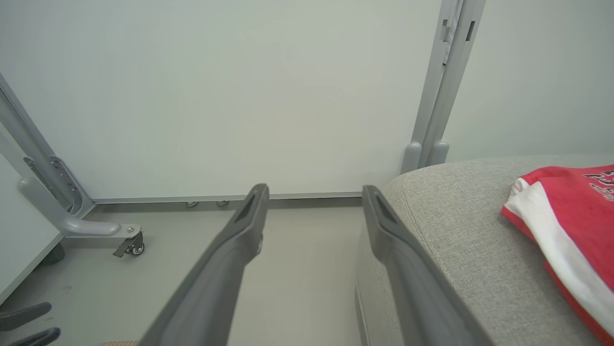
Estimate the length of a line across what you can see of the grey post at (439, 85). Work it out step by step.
Real size: about 7.9 cm
Edge pixels: (424, 82), (458, 90)
Apparent size = sqrt((458 - 424)^2 + (90 - 82)^2) = 35 px
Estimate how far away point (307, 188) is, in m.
0.664
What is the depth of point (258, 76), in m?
0.492
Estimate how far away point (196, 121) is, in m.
0.549
